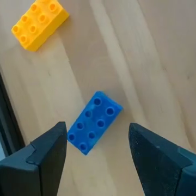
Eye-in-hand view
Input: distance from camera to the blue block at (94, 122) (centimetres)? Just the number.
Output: 18.5
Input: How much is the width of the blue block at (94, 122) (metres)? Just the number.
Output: 0.031
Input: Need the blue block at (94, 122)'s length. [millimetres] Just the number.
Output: 64
